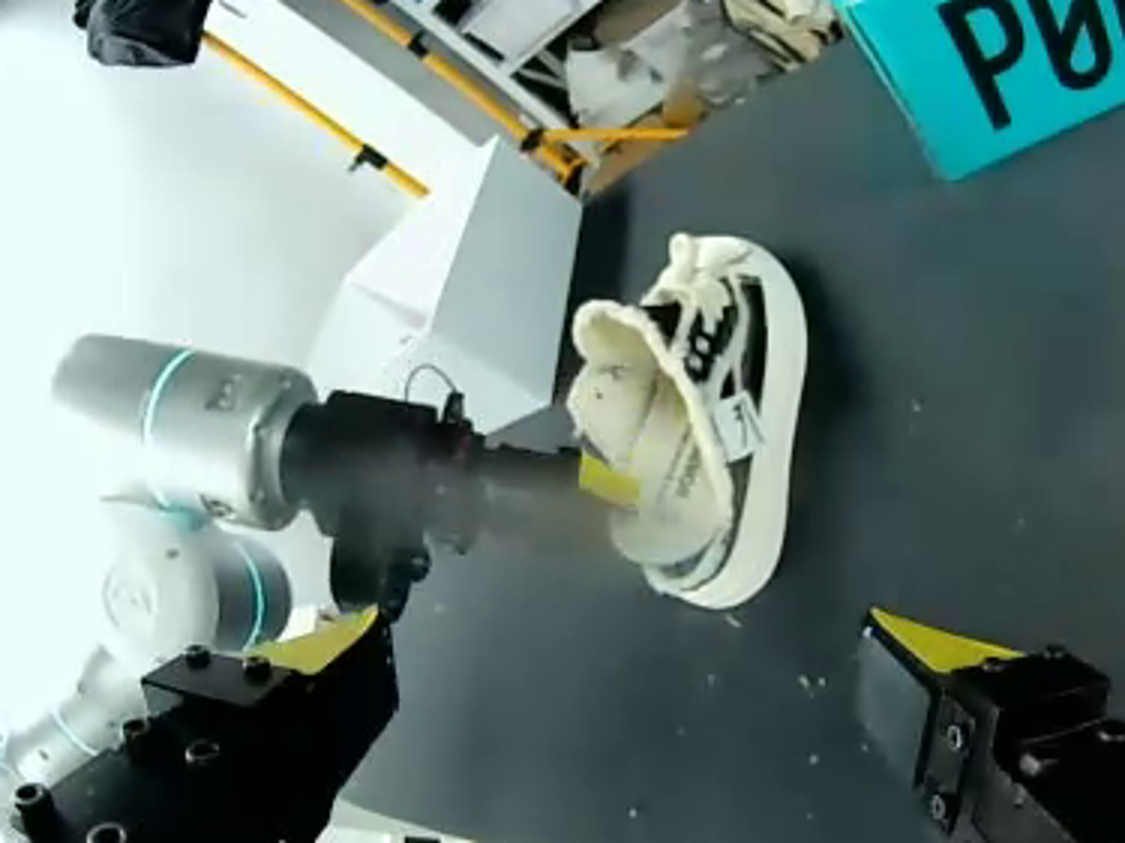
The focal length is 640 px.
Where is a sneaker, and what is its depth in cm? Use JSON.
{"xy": [709, 427], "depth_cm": 33.9}
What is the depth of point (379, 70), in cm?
195.9
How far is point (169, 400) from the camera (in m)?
0.28
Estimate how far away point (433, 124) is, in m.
2.12
